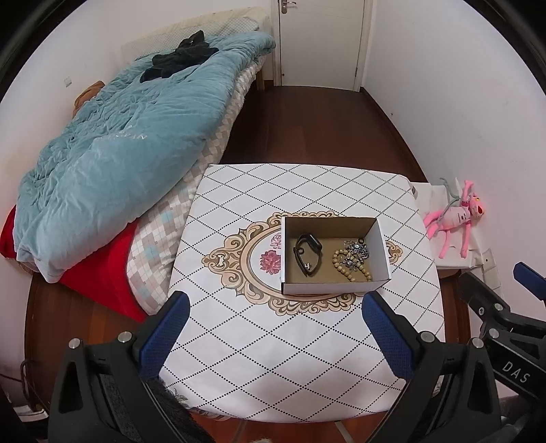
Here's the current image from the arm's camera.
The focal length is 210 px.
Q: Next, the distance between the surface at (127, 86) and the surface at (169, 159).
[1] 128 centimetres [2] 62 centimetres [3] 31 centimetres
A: [1]
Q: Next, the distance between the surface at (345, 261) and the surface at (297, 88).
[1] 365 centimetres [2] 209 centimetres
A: [2]
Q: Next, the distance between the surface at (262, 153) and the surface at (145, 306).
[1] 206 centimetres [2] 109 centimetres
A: [2]
